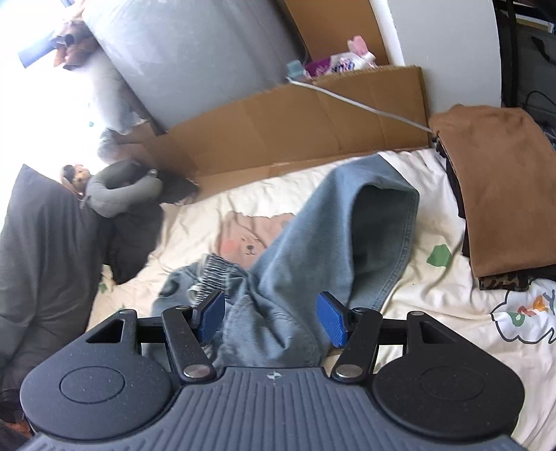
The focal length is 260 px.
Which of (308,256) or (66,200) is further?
(66,200)

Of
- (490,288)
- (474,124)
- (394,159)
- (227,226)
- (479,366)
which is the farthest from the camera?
(227,226)

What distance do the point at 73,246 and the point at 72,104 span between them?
1.650 feet

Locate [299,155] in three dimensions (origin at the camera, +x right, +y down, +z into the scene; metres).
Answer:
(0.068, -0.221, 0.687)

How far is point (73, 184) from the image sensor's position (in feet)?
2.369

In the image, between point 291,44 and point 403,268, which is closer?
point 403,268

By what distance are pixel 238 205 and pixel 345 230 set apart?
36.6 centimetres

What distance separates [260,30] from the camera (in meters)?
0.524

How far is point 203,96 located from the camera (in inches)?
25.42

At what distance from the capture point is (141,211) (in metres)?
0.702

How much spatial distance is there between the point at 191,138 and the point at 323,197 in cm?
55.8

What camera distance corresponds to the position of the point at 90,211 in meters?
0.721

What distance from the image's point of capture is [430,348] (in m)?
0.060

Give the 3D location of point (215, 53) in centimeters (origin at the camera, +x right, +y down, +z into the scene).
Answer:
(-15.0, -46.8, 53.3)

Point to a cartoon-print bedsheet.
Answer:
(434, 215)

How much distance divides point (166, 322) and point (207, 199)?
693 millimetres

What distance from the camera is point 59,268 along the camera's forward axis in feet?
2.051

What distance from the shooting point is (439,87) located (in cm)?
39.2
